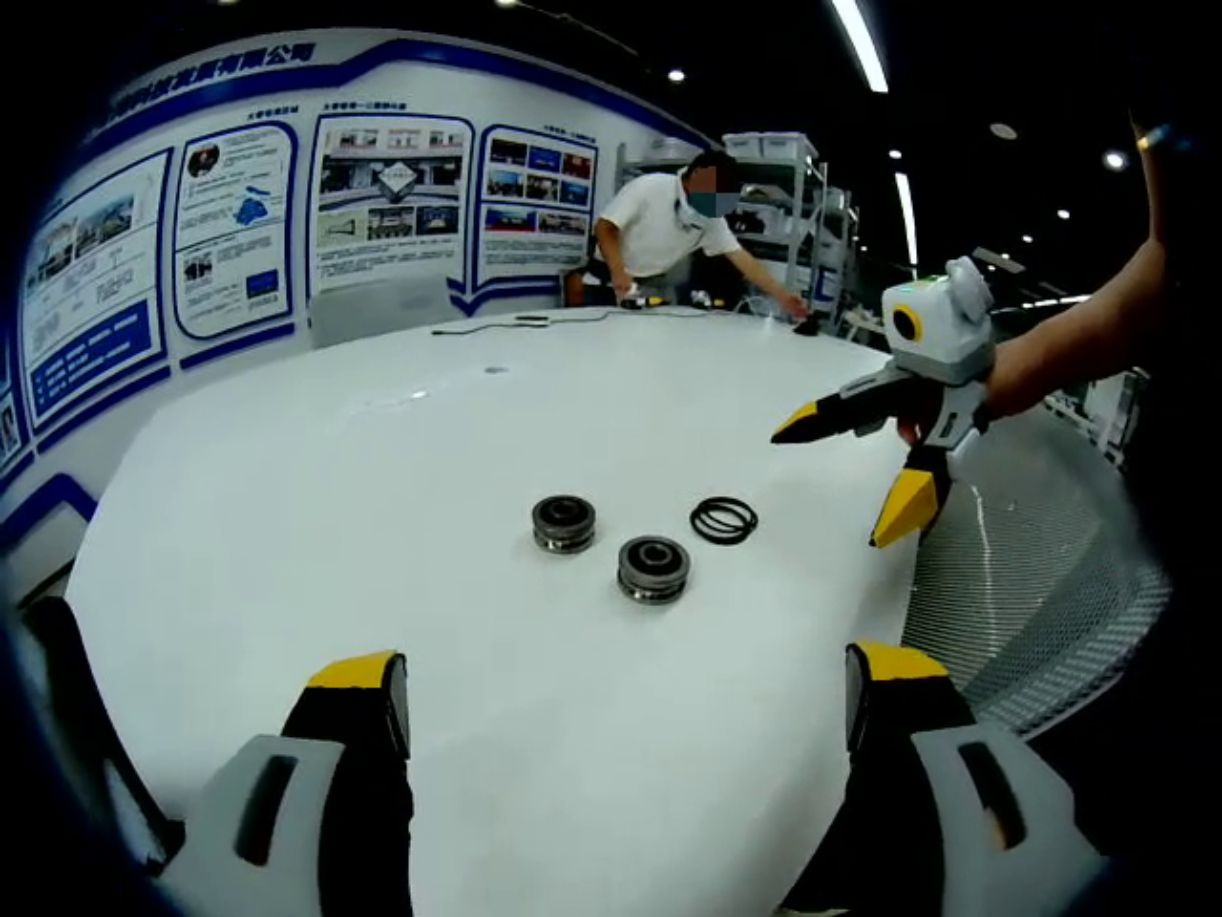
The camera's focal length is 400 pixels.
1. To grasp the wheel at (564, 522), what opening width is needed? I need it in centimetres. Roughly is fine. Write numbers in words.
four centimetres
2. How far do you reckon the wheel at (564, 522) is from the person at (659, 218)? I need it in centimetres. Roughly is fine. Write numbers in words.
one hundred fifty-two centimetres
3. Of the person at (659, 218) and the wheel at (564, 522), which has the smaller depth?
the wheel
